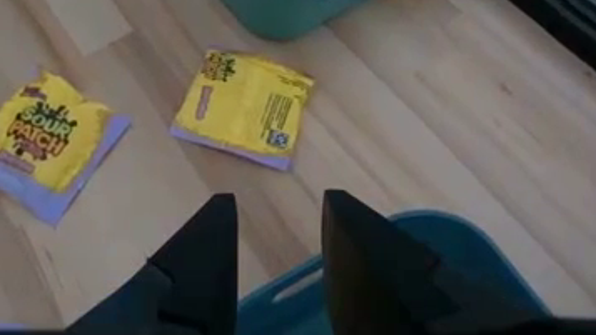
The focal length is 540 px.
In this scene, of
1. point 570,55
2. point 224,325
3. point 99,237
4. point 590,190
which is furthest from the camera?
point 570,55

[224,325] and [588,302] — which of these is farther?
[588,302]

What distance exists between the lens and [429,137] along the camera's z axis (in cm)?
37.1

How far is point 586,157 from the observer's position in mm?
380

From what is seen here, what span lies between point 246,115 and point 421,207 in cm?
12.2

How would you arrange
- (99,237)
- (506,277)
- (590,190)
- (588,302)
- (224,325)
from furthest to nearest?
(590,190)
(588,302)
(99,237)
(506,277)
(224,325)

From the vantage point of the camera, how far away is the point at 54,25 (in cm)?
37.1

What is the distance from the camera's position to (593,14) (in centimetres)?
41.2

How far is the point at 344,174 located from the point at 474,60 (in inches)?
5.31

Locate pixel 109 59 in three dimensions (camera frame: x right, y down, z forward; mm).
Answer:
(-133, -76, 365)

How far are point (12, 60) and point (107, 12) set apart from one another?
0.078m

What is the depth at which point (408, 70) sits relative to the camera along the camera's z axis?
392 mm

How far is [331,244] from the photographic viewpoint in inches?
3.70

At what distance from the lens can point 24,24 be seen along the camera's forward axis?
36.8 centimetres

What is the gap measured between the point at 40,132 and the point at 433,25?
0.287 meters

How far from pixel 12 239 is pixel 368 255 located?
0.289 meters

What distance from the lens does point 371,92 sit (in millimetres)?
381

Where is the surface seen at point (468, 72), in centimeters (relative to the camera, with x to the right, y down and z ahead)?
(11.7, -6.8, 39.8)

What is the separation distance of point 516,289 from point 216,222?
0.200 meters

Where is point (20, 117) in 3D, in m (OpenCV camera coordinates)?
(-0.176, -0.031, 0.322)

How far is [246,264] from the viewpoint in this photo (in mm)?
319

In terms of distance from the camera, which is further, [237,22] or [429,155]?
[237,22]
